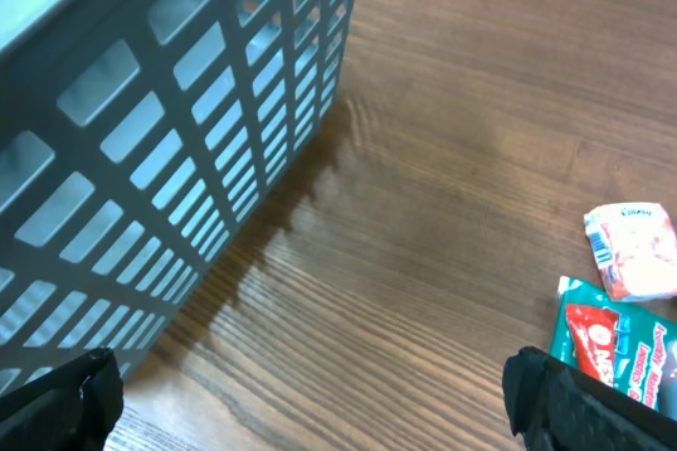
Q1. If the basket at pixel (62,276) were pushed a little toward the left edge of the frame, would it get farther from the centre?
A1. Yes

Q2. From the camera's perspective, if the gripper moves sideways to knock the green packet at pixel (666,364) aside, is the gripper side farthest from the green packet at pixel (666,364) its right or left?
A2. Left

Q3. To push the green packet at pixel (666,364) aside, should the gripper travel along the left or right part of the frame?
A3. Right

